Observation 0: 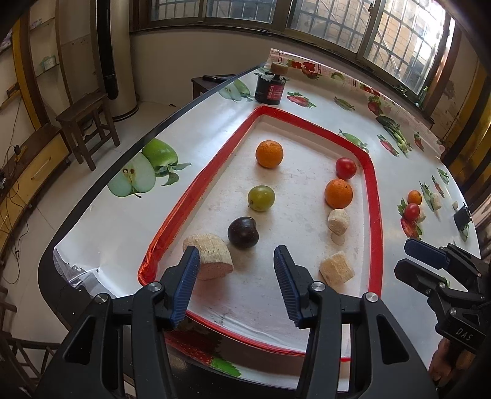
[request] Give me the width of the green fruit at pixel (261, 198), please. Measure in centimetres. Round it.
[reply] Somewhere near 3 cm.
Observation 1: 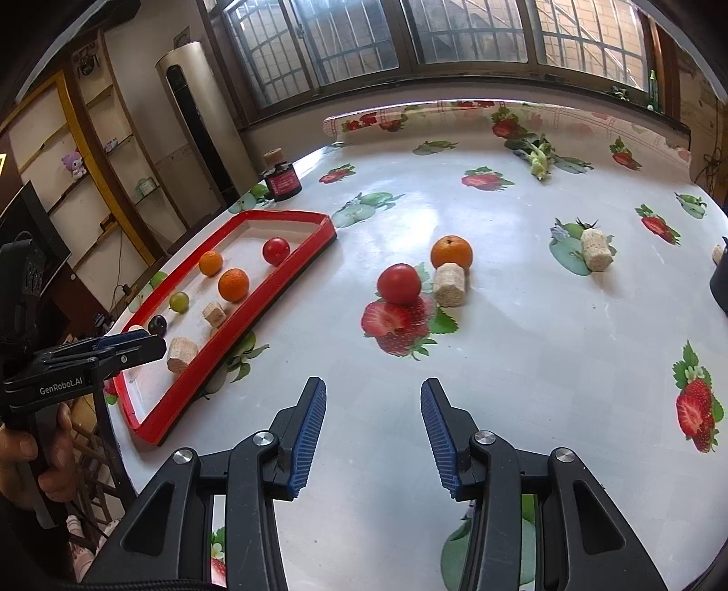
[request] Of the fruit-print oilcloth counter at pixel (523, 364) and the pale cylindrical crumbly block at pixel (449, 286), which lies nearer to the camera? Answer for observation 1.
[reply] That would be the fruit-print oilcloth counter.
